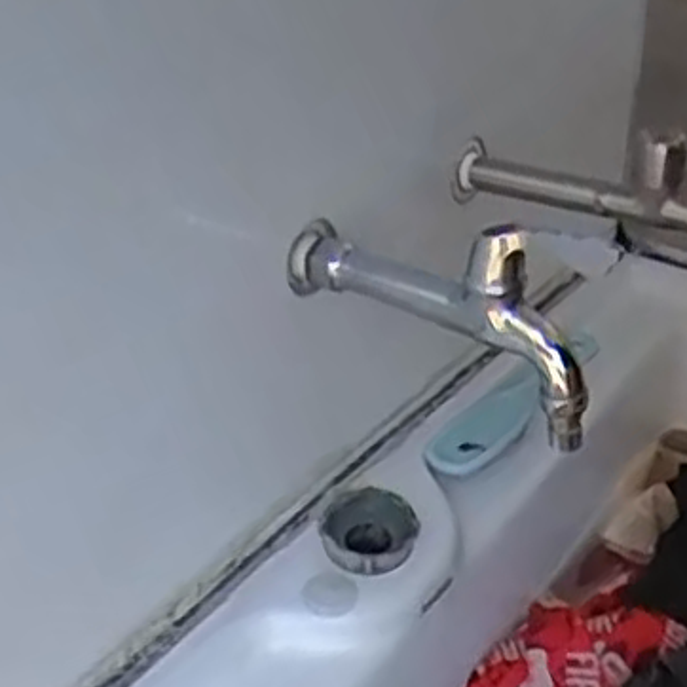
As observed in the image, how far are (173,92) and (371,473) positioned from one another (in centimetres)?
27.9

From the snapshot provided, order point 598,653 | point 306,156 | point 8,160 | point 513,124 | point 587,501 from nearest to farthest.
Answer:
point 8,160 < point 306,156 < point 598,653 < point 513,124 < point 587,501

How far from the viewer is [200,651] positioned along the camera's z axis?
1.812 ft

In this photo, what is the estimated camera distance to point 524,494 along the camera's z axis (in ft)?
2.253

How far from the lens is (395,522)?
2.065 ft

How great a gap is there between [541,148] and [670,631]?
327 millimetres

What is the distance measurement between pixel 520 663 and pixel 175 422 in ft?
0.810

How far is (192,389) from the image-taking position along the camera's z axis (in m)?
0.622

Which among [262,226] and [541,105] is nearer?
[262,226]

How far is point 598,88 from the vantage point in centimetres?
79.1

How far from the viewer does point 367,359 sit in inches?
27.06

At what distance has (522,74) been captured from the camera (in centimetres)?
70.9

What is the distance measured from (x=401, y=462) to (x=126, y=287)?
0.213 metres

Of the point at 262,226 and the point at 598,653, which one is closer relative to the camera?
the point at 262,226

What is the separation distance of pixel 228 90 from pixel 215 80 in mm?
13

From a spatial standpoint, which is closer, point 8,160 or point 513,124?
point 8,160

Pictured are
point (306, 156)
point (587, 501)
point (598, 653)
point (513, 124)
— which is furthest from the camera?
point (587, 501)

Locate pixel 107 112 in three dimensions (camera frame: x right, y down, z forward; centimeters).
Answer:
(-9.1, -9.0, 43.6)

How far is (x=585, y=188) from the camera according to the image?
2.008 feet

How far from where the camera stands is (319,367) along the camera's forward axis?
2.185ft

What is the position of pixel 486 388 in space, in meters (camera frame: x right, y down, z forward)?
(0.096, 0.030, 0.736)

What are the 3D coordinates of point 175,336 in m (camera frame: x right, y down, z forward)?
(-0.087, -0.004, 0.587)

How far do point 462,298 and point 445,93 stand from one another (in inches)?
7.29
